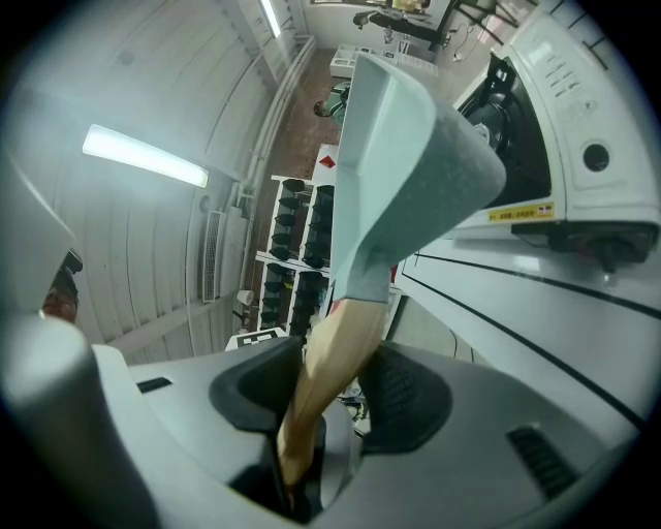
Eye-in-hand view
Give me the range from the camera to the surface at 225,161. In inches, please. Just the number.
67.8

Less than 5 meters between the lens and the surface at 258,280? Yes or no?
yes

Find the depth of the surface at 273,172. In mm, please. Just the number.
2290

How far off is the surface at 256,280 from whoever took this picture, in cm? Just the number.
251.7

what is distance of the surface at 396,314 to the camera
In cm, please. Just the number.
199.1

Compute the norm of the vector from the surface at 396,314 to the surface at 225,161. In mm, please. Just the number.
3210

